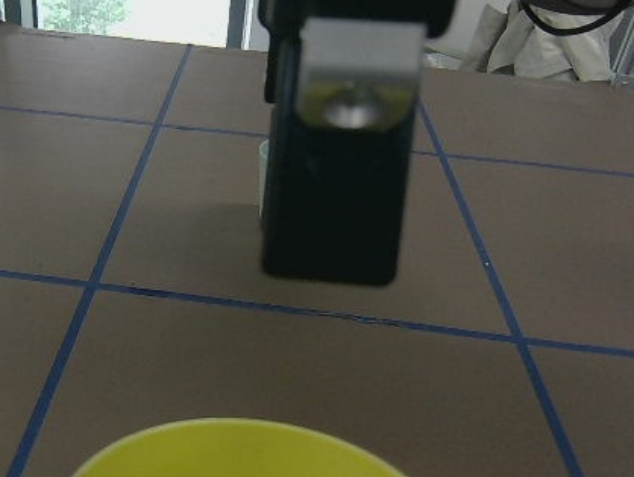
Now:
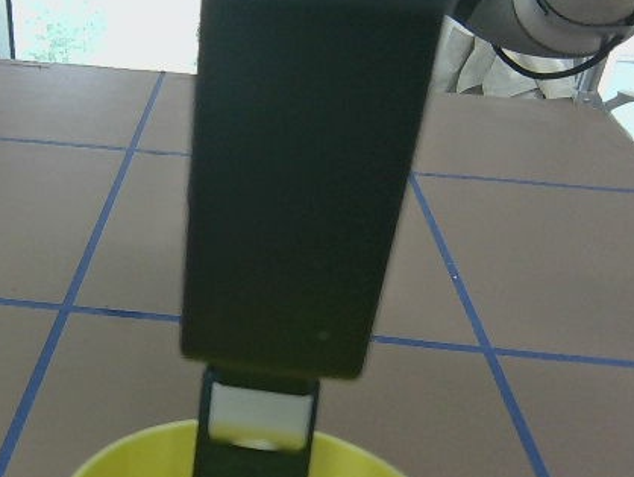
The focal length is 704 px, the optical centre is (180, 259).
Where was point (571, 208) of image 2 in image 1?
[606, 196]
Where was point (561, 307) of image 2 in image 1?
[596, 298]
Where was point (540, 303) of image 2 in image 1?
[574, 293]
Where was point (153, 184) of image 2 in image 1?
[180, 161]
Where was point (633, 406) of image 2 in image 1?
out of view
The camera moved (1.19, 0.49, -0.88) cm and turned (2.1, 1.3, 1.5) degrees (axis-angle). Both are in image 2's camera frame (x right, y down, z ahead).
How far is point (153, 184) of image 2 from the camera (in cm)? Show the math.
In image 1: (180, 161)
Lens distortion: small
Corrected for the turn = (180, 161) rotated by (-2.1, -1.3, -1.5) degrees = (162, 187)
Shift in x = 162 - 153 = 9 px, too small to triangulate
Estimated depth ≈ 92.3 cm
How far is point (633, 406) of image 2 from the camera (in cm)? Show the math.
In image 1: out of view, so can't triangulate
Estimated depth ≈ 60.1 cm
